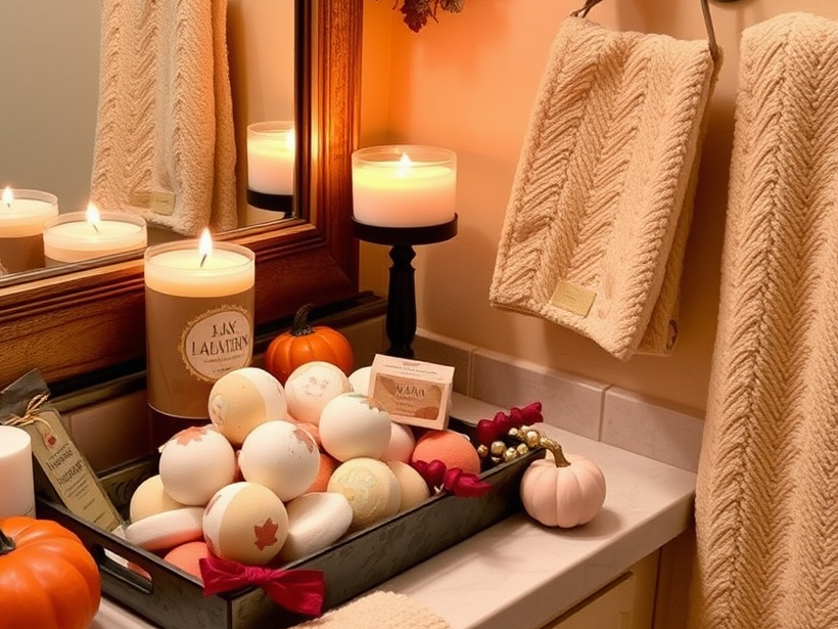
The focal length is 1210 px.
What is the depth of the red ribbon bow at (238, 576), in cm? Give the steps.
Endpoints: (201, 577), (325, 596)
Real size ~ 9.2 cm
Size in the image = sqrt((325 - 201)**2 + (596 - 577)**2) = 125 px
Depth = focal length * real size / size in the image = 1210 * 9.2 / 125 = 89.1 cm
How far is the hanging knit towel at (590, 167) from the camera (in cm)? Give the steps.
Endpoints: (669, 36), (609, 354)
Real size ~ 31.4 cm
Size in the image = sqrt((669 - 609)**2 + (354 - 36)**2) = 324 px
Depth = focal length * real size / size in the image = 1210 * 31.4 / 324 = 117.3 cm
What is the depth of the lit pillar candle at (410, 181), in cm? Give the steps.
Endpoints: (352, 186), (456, 186)
Real size ~ 11.0 cm
Size in the image = 456 - 352 = 104 px
Depth = focal length * real size / size in the image = 1210 * 11.0 / 104 = 128.0 cm
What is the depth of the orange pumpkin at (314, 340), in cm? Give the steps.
Endpoints: (293, 319), (352, 370)
Real size ~ 8.2 cm
Size in the image = sqrt((352 - 293)**2 + (370 - 319)**2) = 78 px
Depth = focal length * real size / size in the image = 1210 * 8.2 / 78 = 127.2 cm
